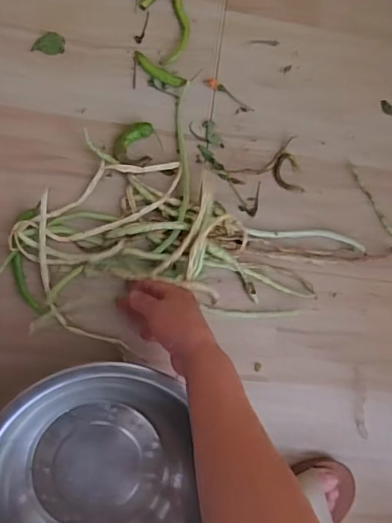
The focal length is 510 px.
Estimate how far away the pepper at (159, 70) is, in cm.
58.8
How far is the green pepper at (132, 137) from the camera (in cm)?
58.5
